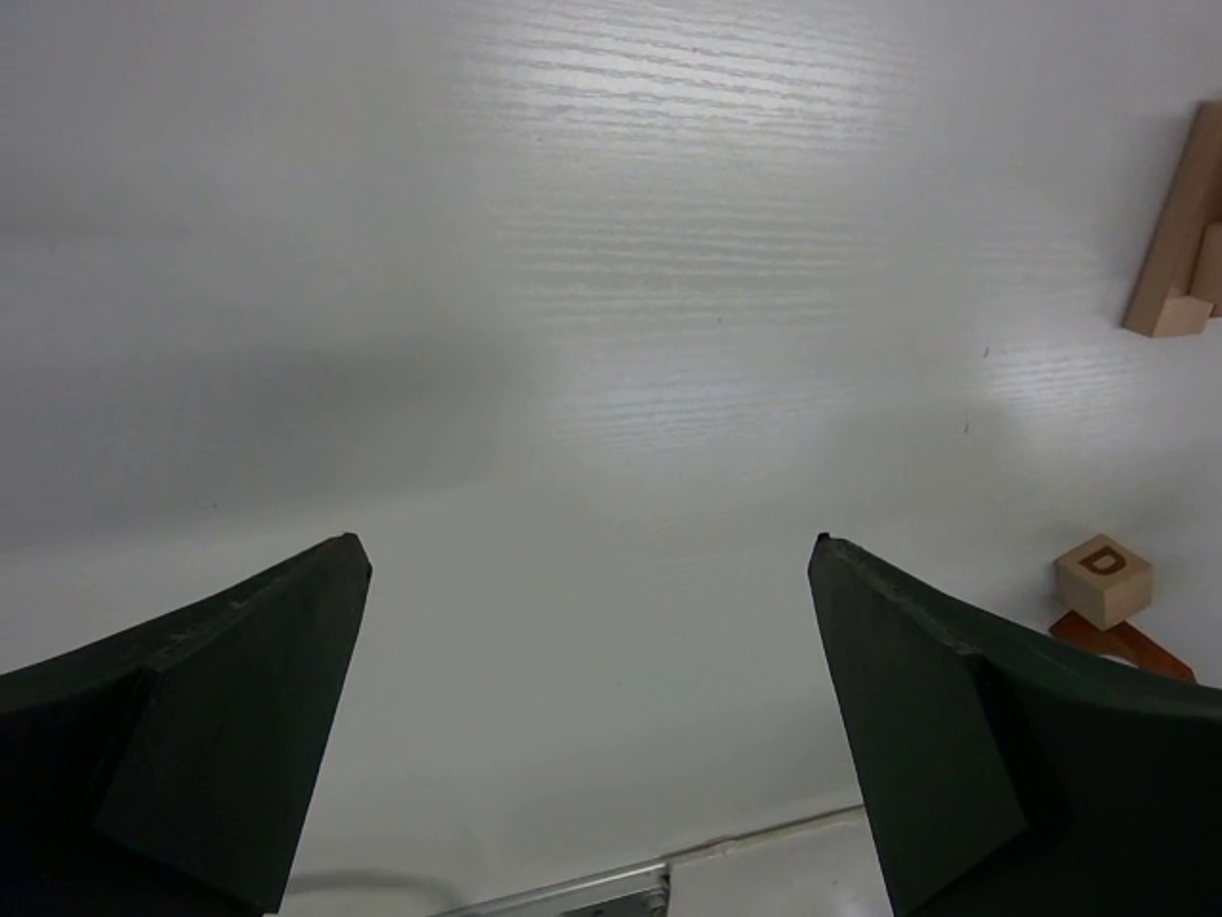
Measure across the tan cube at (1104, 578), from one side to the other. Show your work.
Physical size ≈ 3.9 cm
Edges: (1081, 613), (1125, 549)
Size in pixels = √((1125 − 1081)² + (613 − 549)²) = 78 px
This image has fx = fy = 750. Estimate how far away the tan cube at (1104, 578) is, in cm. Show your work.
Depth = focal length × physical size / size in pixels = 750 × 3.9 / 78 = 37.5 cm
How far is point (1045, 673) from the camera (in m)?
0.077
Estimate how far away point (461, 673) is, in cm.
29.8
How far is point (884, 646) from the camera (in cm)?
10.7
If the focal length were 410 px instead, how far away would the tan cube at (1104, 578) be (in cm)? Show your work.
Depth = focal length × physical size / size in pixels = 410 × 3.9 / 78 = 20.5 cm
